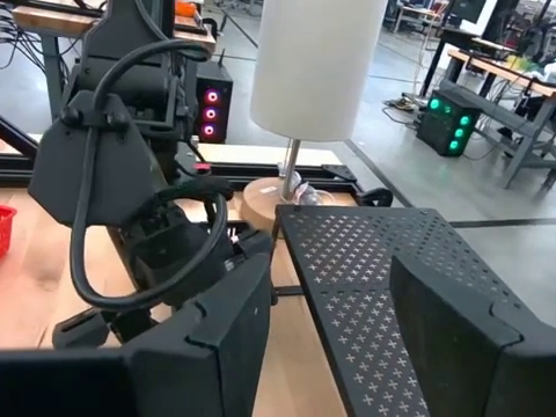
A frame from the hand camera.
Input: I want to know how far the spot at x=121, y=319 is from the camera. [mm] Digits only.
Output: 271
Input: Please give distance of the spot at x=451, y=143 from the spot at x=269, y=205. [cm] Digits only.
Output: 326.1
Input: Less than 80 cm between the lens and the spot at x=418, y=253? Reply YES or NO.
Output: YES
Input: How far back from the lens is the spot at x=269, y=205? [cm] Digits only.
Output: 60.6
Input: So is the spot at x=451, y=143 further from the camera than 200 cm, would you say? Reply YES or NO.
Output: YES
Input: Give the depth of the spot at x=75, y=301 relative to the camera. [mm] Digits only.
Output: 438
